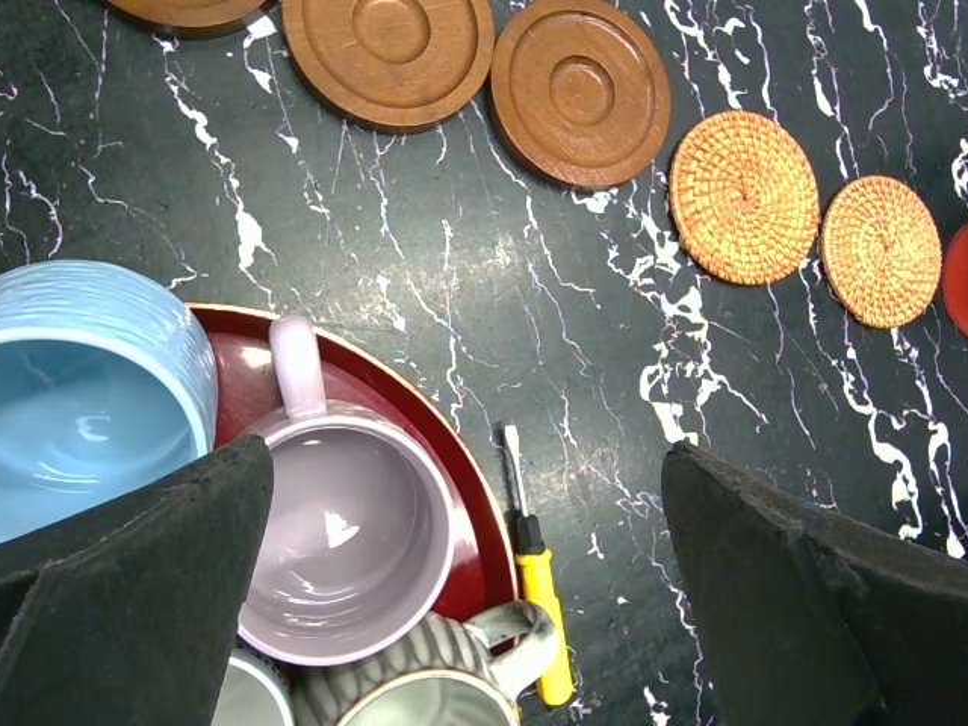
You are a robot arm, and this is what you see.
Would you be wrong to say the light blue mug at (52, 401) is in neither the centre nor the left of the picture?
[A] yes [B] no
A
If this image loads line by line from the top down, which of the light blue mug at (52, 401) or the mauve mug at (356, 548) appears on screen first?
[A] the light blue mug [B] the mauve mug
A
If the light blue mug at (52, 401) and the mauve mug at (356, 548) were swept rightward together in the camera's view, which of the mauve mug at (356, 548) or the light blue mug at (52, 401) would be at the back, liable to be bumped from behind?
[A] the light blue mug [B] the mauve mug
A
